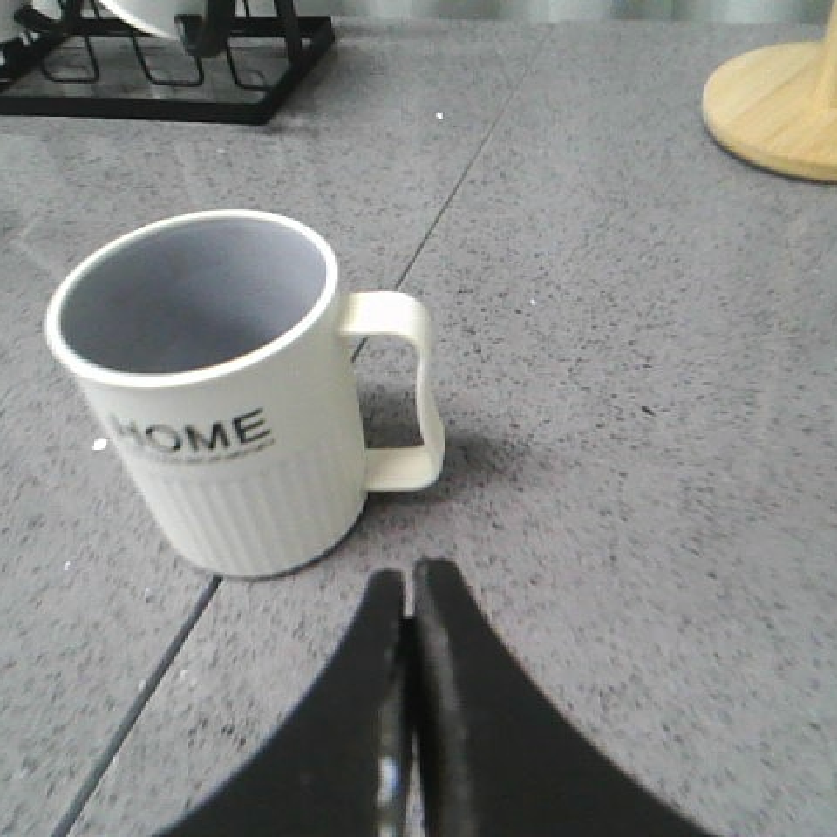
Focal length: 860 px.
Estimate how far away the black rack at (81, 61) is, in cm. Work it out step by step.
True size ≈ 22.2 cm
Opposite edges: (4, 61), (316, 61)
Apparent size = 316 − 4 = 312 px
Distance = focal length × true size ÷ apparent size = 860 × 22.2 ÷ 312 = 61.2 cm
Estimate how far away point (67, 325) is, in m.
0.238
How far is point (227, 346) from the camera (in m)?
0.292
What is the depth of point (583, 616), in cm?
26.4
